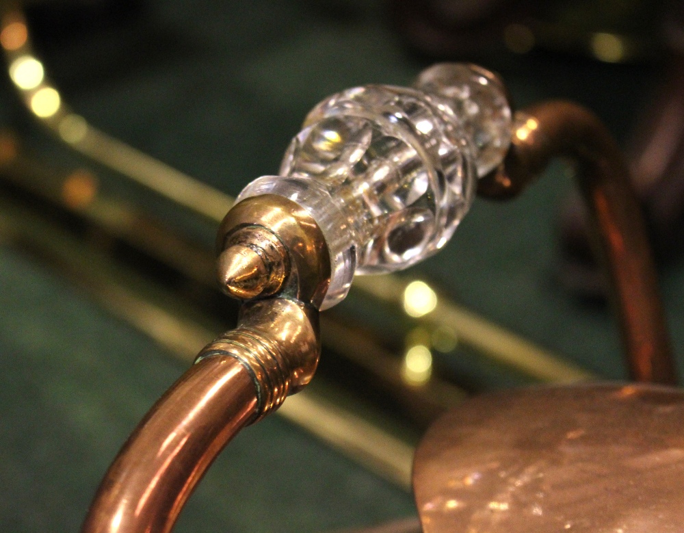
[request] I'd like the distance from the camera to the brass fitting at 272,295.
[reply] 0.216 m, roughly.
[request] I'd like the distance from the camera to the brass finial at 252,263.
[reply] 0.207 m, roughly.
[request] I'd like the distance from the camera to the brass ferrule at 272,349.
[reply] 0.205 m, roughly.
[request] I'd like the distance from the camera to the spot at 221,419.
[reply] 0.196 m, roughly.
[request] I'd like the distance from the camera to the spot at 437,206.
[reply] 0.235 m, roughly.
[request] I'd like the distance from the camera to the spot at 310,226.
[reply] 0.211 m, roughly.
